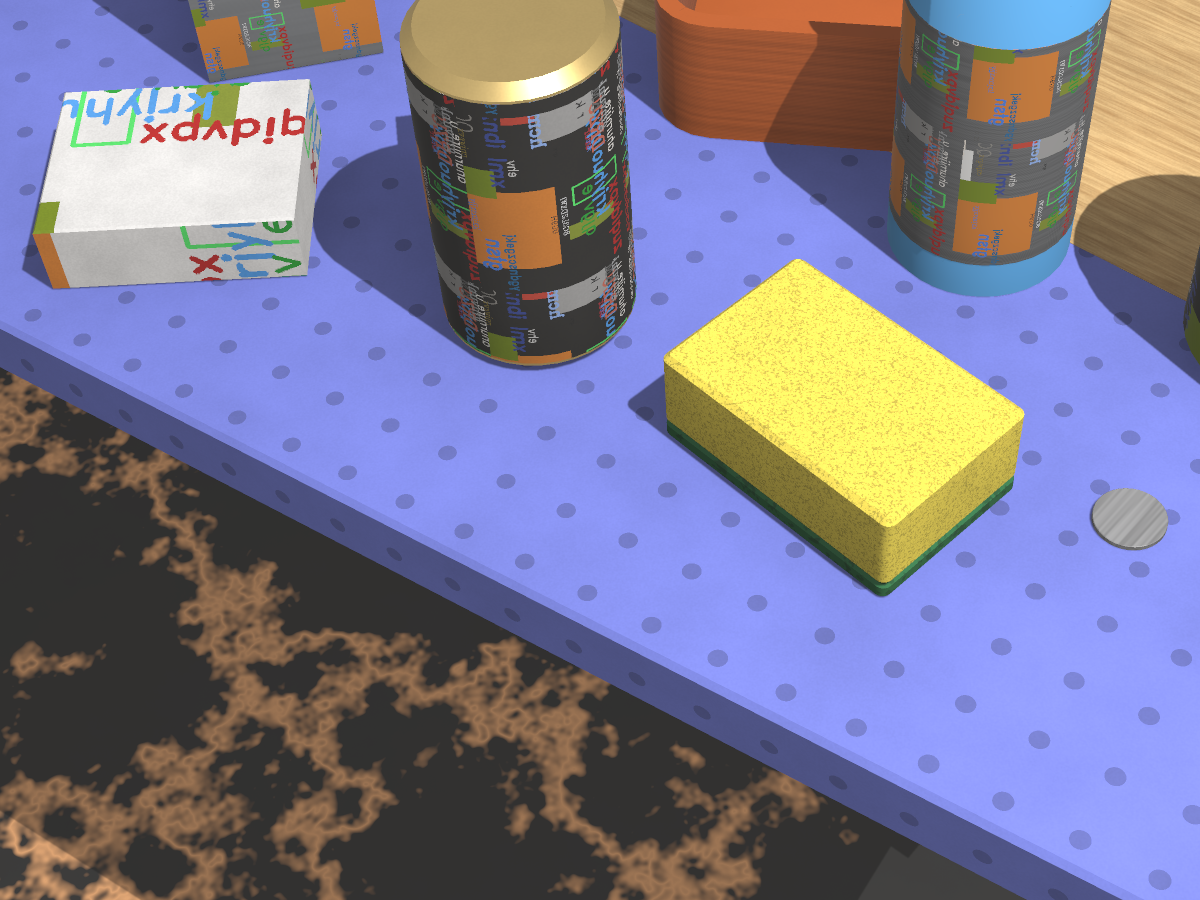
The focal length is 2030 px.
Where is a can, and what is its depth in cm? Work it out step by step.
Position in the image: (524, 171)
Opposite edges: (423, 186), (629, 173)
Span in the image = sqrt((629 - 423)^2 + (186 - 173)^2) = 206 px
Actual span ≈ 6.4 cm
Depth = focal length * actual span / span in the image = 2030 * 6.4 / 206 = 63.1 cm
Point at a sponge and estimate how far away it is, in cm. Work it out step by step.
Position in the image: (842, 424)
Opposite edges: (712, 319), (973, 521)
Span in the image = sqrt((973 - 712)^2 + (521 - 319)^2) = 330 px
Actual span ≈ 10.2 cm
Depth = focal length * actual span / span in the image = 2030 * 10.2 / 330 = 62.7 cm
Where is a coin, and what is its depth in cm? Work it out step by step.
Position in the image: (1129, 519)
Opposite edges: (1092, 519), (1167, 519)
Span in the image = 1167 - 1092 = 75 px
Actual span ≈ 2.3 cm
Depth = focal length * actual span / span in the image = 2030 * 2.3 / 75 = 62.3 cm
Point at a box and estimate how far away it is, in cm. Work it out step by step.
Position in the image: (180, 184)
Opposite edges: (42, 191), (317, 176)
Span in the image = sqrt((317 - 42)^2 + (191 - 176)^2) = 275 px
Actual span ≈ 9.6 cm
Depth = focal length * actual span / span in the image = 2030 * 9.6 / 275 = 70.9 cm
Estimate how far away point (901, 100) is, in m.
0.652
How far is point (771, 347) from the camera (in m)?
0.627
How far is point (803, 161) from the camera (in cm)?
73.4
